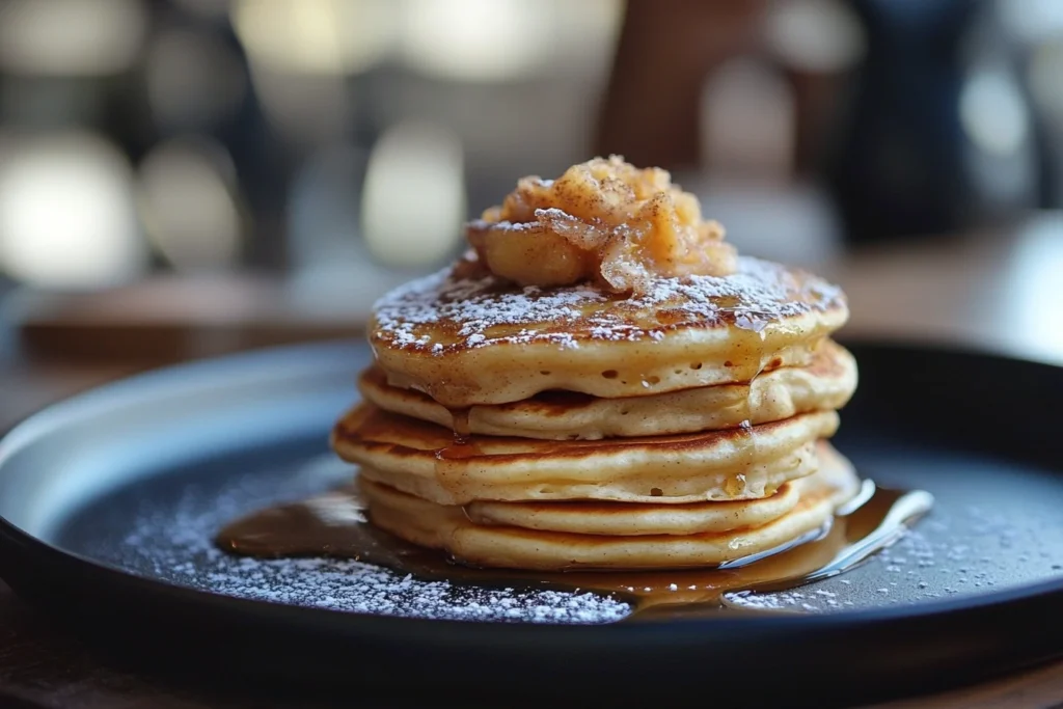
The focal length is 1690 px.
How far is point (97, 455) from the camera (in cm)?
42.3
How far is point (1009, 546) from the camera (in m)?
0.36
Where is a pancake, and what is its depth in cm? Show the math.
Position in the image: (578, 459)
Edge pixels: (336, 451), (816, 463)
Span in pixels = √((816 - 336)² + (463 - 451)²) = 480 px
Actual span ≈ 10.0 cm
Distance = focal length · actual span / span in pixels = 1690 · 10.0 / 480 = 35.2 cm
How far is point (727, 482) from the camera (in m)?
0.35
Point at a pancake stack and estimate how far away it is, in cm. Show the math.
Position in the image: (605, 417)
Edge pixels: (337, 427), (843, 405)
Span in pixels = √((843 - 337)² + (427 - 405)²) = 506 px
Actual span ≈ 10.6 cm
Distance = focal length · actual span / span in pixels = 1690 · 10.6 / 506 = 35.4 cm
